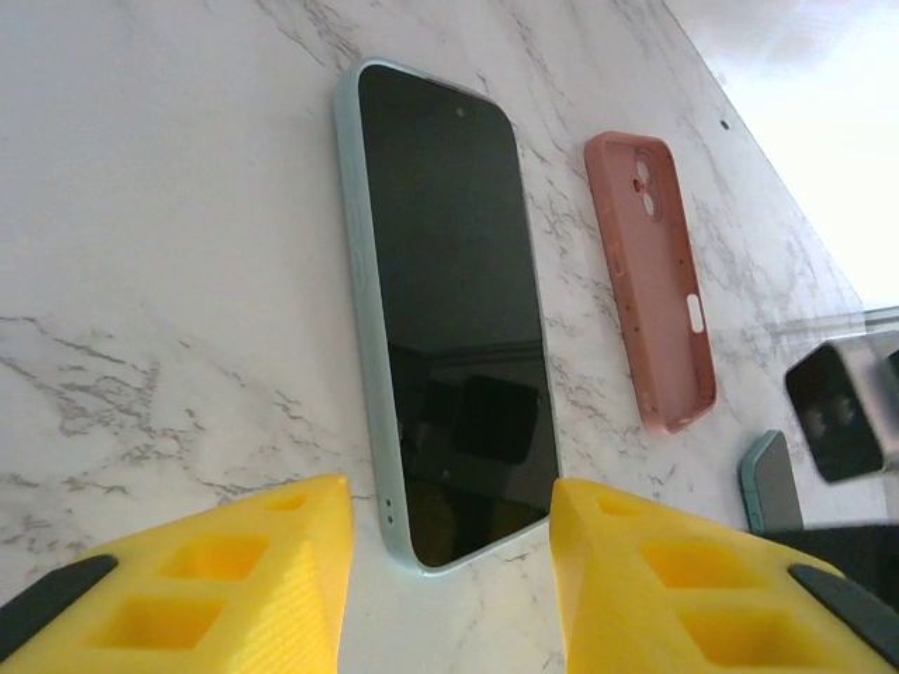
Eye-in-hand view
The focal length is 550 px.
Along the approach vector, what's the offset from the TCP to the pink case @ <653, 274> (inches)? 7.8 in.
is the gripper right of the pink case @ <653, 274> Nope.
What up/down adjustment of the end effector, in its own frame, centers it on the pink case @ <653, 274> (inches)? Down: 1.6 in.
